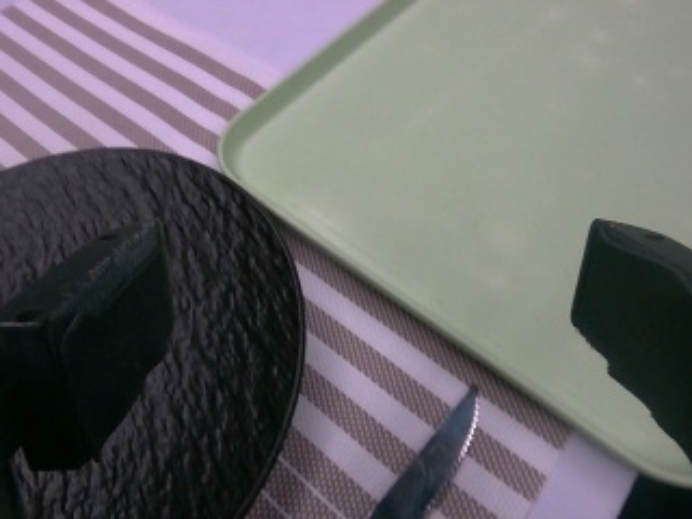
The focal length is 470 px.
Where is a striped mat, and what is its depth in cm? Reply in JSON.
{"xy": [368, 347], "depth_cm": 20.0}
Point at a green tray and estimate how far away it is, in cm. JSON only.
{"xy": [444, 163], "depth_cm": 24.5}
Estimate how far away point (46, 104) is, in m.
0.289
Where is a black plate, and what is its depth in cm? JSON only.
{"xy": [206, 249], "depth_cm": 21.0}
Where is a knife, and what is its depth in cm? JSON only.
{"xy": [433, 459], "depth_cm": 17.3}
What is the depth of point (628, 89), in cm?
26.7
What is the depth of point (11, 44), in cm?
32.4
